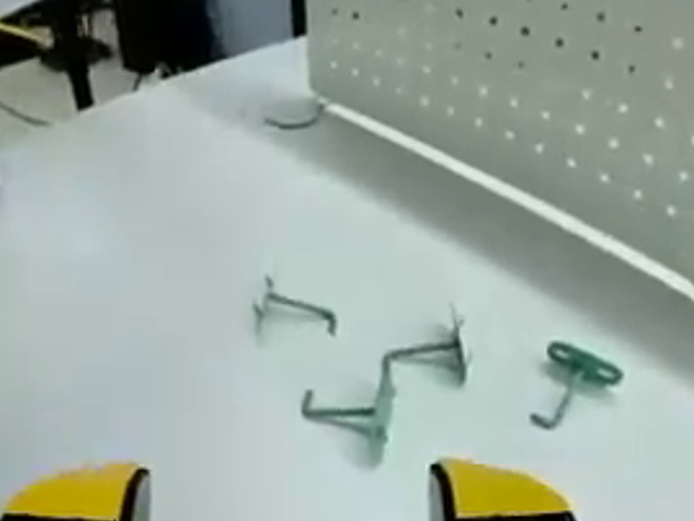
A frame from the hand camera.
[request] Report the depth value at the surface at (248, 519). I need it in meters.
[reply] 0.212 meters
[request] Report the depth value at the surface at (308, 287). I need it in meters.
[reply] 0.324 meters
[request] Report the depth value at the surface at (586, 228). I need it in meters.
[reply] 0.371 meters
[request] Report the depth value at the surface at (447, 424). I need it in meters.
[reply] 0.254 meters
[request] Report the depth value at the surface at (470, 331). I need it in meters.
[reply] 0.300 meters
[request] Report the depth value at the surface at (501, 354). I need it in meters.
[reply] 0.287 meters
